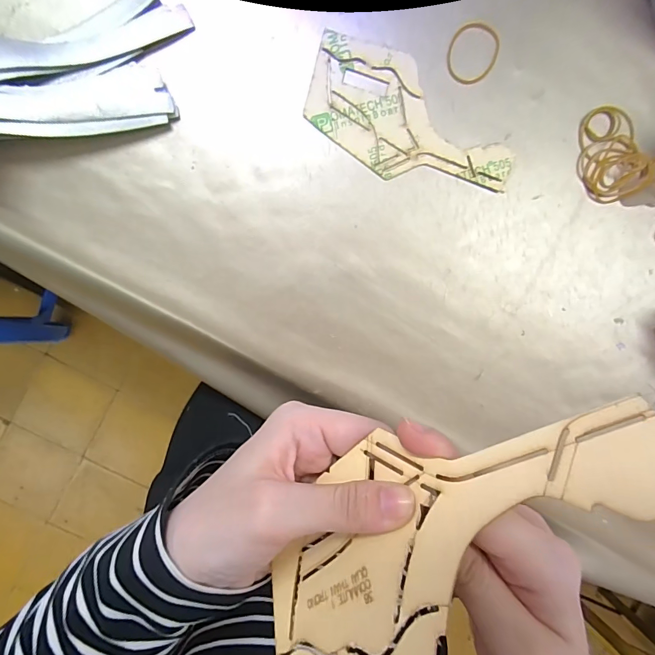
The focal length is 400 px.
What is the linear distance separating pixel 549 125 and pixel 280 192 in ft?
0.716

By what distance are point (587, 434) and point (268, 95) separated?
29.9 centimetres

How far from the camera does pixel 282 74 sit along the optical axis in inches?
11.78

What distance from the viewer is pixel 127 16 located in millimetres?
286

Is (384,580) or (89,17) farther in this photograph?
(89,17)

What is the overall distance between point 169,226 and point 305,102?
139mm

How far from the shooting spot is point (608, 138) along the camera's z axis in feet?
1.027

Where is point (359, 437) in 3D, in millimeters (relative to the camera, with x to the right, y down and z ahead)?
(14, 49, 178)

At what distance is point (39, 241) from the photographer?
302 mm

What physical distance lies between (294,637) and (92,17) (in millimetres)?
401

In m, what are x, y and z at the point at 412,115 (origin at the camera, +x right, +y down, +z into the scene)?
(0.065, -0.162, 0.305)

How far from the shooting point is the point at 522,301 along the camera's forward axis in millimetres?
326

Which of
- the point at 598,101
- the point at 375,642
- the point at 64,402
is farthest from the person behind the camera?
the point at 64,402

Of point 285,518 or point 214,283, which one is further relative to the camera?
point 214,283

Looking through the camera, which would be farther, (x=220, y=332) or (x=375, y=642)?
(x=220, y=332)

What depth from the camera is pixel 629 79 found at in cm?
31.2

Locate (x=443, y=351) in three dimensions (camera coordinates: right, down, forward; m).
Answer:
(0.094, 0.019, 0.324)

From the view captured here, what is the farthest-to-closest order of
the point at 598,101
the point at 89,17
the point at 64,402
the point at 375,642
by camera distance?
the point at 64,402
the point at 598,101
the point at 89,17
the point at 375,642

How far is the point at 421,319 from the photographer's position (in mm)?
321

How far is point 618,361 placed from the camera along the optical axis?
337mm

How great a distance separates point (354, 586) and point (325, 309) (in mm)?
198

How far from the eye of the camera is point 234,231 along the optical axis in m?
0.305

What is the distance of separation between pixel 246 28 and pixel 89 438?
107.7 cm
